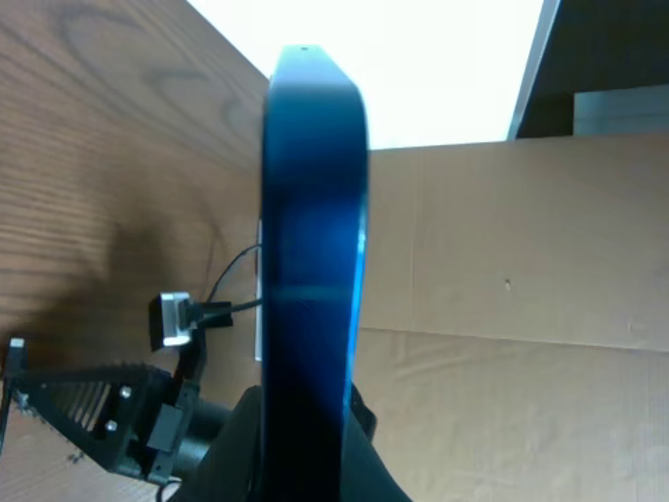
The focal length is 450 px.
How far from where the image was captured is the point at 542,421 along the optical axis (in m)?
0.912

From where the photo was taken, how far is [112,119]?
1.218 ft

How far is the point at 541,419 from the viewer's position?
91.3 cm

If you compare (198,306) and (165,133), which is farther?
(165,133)

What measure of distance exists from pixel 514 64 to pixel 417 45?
154 mm

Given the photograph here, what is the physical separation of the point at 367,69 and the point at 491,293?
1.748ft

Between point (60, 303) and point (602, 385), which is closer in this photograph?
point (60, 303)

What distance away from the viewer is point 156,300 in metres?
0.342

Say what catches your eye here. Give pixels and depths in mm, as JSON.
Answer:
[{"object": "brown cardboard wall", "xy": [547, 251], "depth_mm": 919}, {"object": "phone", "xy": [312, 209], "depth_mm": 53}]

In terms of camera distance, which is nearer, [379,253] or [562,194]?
[562,194]

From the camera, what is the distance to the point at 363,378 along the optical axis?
1.014 m

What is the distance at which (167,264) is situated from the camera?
448 mm

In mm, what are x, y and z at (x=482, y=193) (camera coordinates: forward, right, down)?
(959, 304, -119)

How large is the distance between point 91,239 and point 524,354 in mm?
838

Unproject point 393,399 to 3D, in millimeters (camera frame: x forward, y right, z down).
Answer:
(991, 126, 321)

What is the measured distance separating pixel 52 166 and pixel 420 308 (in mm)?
799

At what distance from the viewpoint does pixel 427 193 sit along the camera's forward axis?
100.1cm

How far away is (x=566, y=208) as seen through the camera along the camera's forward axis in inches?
35.81
